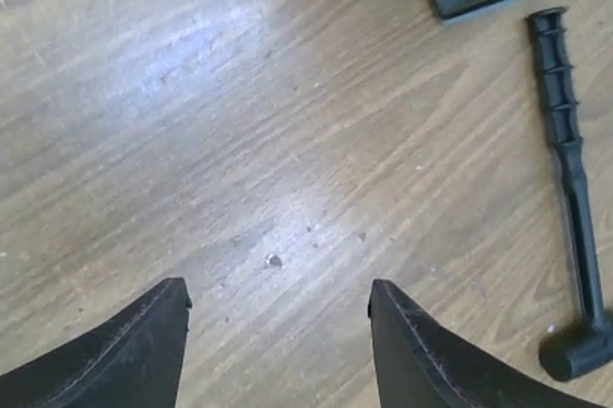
The lateral shift required before the jaws line up with the hammer at pixel column 595, row 340 is 17.1 cm to the right.
To be level with the hammer at pixel column 595, row 340, the gripper must still advance 7.7 cm.
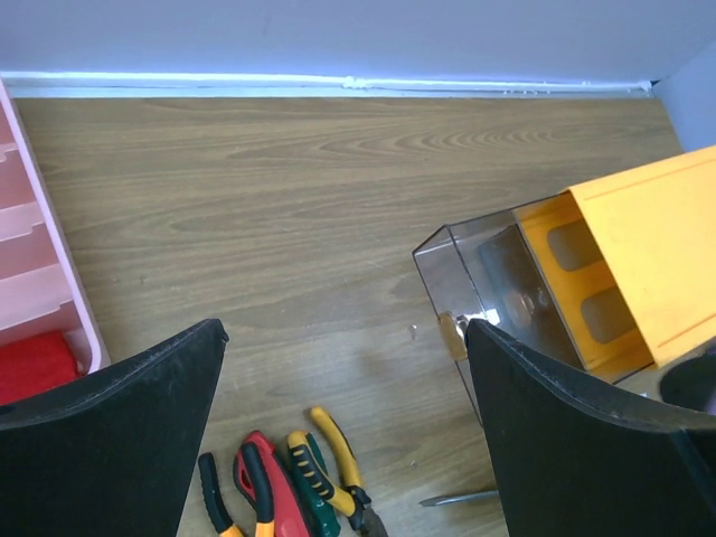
The lateral shift required before the jaws line up with the toolbox at pixel column 593, row 273 is 23.9 cm to the right.
To be level with the toolbox at pixel column 593, row 273, the gripper must still advance 19.8 cm.
